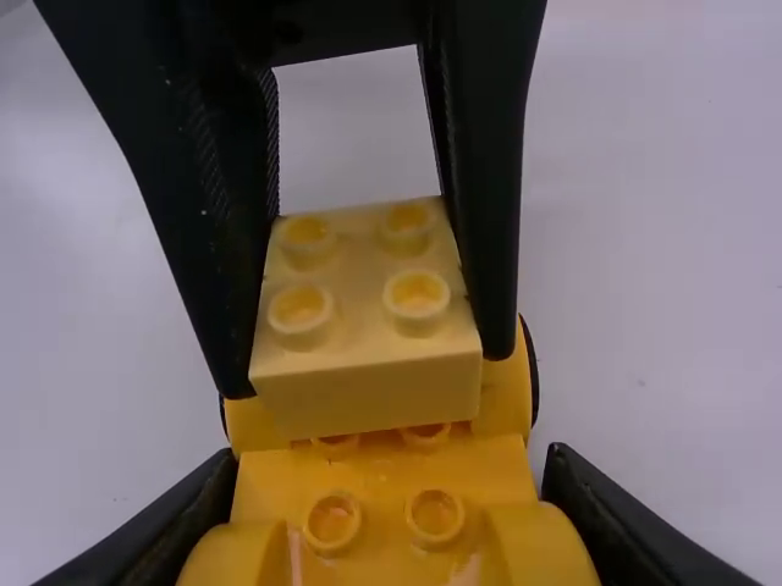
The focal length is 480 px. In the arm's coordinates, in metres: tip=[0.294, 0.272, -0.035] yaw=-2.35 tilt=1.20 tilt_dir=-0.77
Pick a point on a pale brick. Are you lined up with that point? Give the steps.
Pale brick: at (369, 311)
Where the gripper would land if lowered vertically: (396, 474)
Error right in the picture ≈ -0.003 m
Error up in the picture ≈ 0.010 m
Picture right, in the arm's axes = (cos(yaw), sin(yaw)) = (cos(-2.35), sin(-2.35)) = (-0.703, -0.711)
Picture up, in the arm's axes = (-sin(yaw), cos(yaw)) = (0.711, -0.703)
Move = error right × picture right + error up × picture up = -0.003 × (-0.703, -0.711) + 0.010 × (0.711, -0.703) = (0.009, -0.005) m
Goal = tip + move = (0.294, 0.272) + (0.009, -0.005) = (0.303, 0.267) m
Length of the move = √(0.009² + (-0.005)²) = 0.010 m
Lined up (within 0.02 m)? 0.010 < 0.02, so yes
